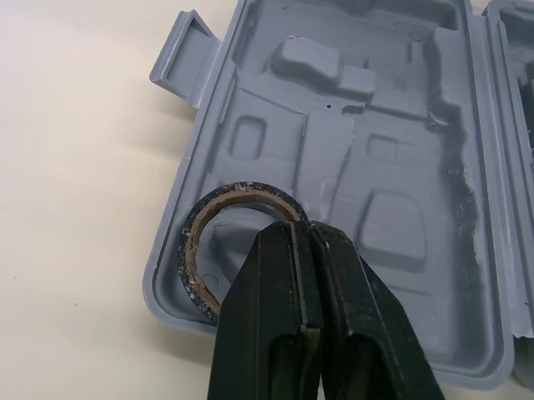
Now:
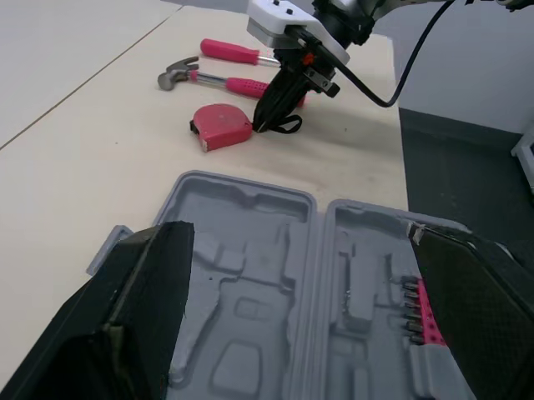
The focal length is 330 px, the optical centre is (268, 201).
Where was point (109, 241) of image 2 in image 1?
[176, 35]
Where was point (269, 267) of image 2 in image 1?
[408, 93]
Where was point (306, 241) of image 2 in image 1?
[464, 54]
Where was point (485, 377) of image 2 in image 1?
on the gripper
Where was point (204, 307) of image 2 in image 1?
[334, 140]
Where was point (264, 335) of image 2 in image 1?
[417, 183]
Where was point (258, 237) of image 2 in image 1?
[380, 54]
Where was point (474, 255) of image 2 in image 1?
on the gripper
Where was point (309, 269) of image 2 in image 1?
[482, 90]
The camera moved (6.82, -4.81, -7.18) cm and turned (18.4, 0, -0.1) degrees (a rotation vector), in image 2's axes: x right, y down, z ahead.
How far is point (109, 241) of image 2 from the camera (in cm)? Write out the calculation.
In image 1: (176, 35)
Lens distortion: small
With the camera's turn undone = (176, 35) rotated by (-18.4, 0, 0.1) degrees = (185, 153)
Disparity in y = 153 - 241 = -88 px
Pixels from centre = 153 - 201 = -48 px
Depth = (focal length × move down - pixels from centre × move ahead) / disparity = (330 × (-4.81) - (-48) × (-7.18)) / (-88) = (-1587.3 - 344.64) / (-88) = -1931.94 / (-88) = 22.0 cm
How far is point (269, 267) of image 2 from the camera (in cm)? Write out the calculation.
In image 1: (408, 93)
Lens distortion: small
With the camera's turn undone = (408, 93) rotated by (-18.4, 0, 0.1) degrees = (401, 203)
Disparity in x = 401 - 269 = 132 px
Pixels from centre = 401 - 268 = 133 px
Depth = (focal length × move right - pixels from centre × move ahead) / disparity = (330 × 6.82 - 133 × (-7.18)) / 132 = (2250.6 - (-954.94)) / 132 = 3205.54 / 132 = 24.3 cm
